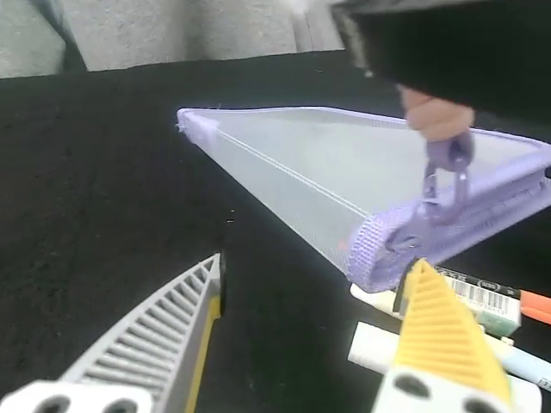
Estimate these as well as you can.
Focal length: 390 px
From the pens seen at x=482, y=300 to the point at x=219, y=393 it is 14 cm.
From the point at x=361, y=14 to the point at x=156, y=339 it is 8 cm.
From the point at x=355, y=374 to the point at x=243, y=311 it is 7 cm.
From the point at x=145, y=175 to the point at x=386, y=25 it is 26 cm.
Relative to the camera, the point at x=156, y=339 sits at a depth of 9 cm.
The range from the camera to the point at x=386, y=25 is 8 cm.
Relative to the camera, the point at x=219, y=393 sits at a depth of 20 cm.
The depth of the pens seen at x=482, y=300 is 19 cm.
